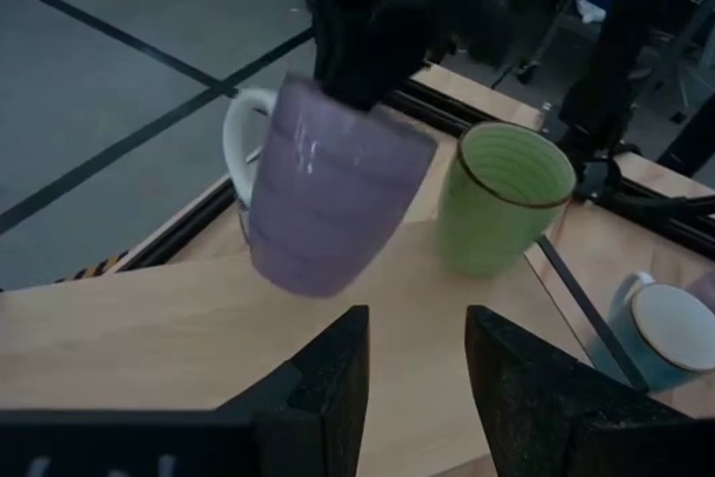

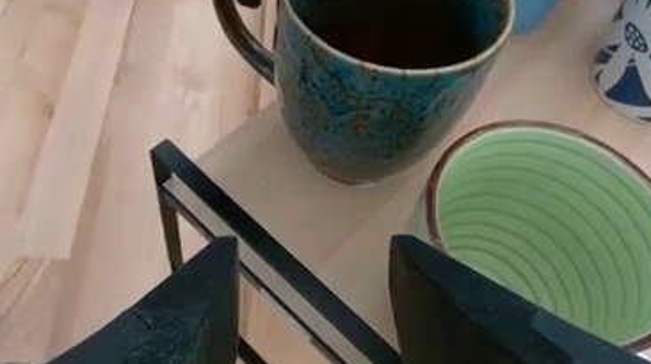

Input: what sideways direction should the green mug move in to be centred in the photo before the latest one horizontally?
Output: Left.
